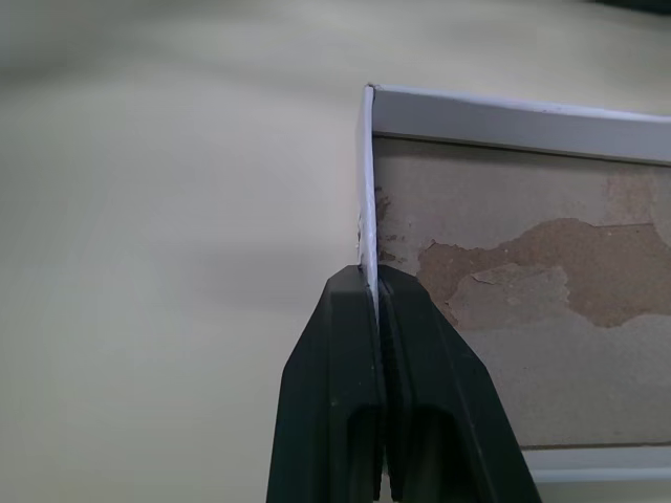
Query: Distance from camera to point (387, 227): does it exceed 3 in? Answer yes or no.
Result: Yes
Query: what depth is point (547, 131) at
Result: About 12.4 cm
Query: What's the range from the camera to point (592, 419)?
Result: About 10.3 cm
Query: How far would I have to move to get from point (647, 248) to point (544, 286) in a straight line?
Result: About 4.1 cm
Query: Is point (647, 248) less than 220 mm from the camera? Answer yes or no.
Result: Yes
